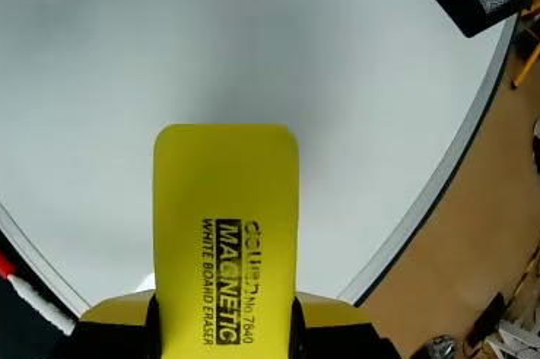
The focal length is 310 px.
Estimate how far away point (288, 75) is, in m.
0.231
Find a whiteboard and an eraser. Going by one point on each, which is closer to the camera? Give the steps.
Whiteboard: at (190, 53), depth ≈ 22.9 cm
Eraser: at (226, 259), depth ≈ 9.2 cm
Comparison: 9.2 < 22.9
Closer: eraser
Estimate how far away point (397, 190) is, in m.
0.232
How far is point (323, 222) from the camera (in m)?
0.228
